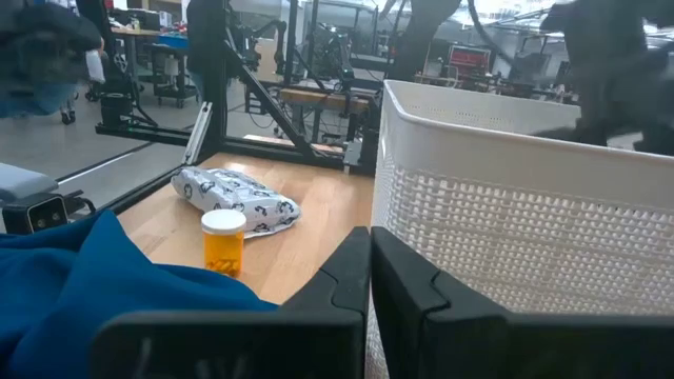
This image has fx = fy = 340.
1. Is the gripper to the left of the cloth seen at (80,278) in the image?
No.
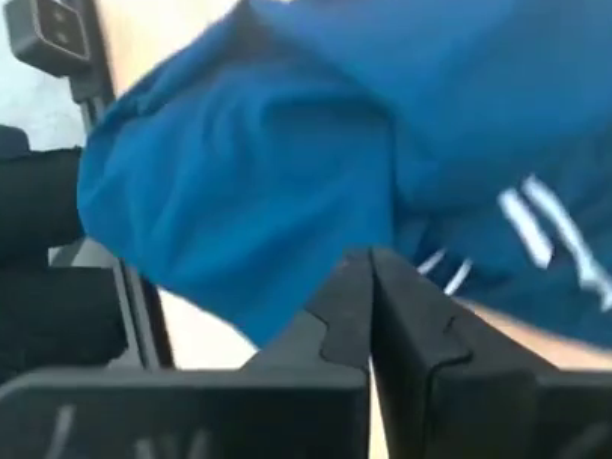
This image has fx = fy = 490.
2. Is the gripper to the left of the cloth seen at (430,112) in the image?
Yes.
